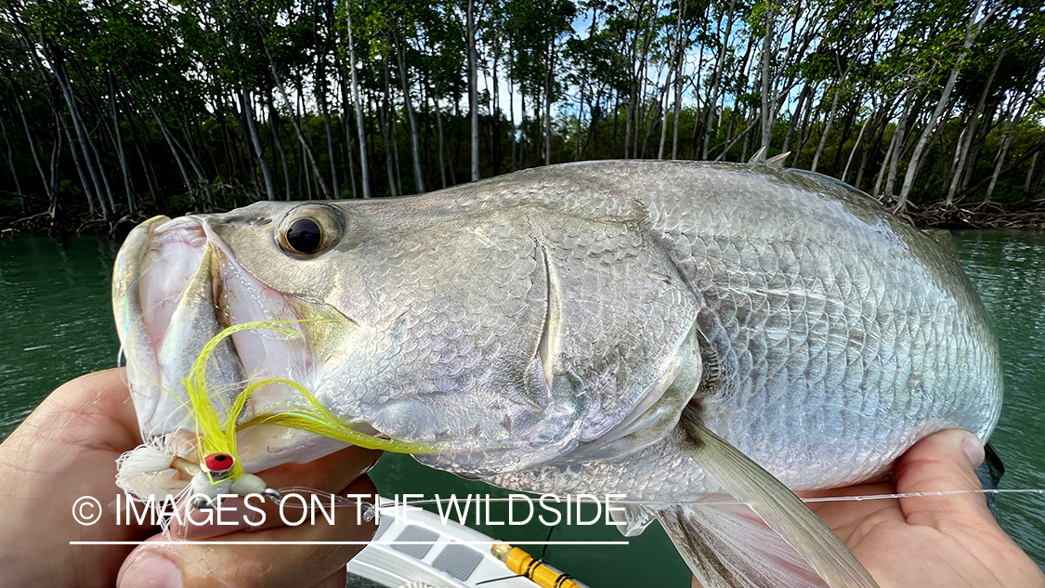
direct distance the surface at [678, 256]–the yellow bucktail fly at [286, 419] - 16.8 centimetres
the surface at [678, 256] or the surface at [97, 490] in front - The surface at [97, 490]
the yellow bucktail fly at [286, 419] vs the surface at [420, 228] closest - The yellow bucktail fly at [286, 419]
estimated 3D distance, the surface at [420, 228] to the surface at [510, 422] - 8.2 centimetres
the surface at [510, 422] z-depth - 20.5 centimetres
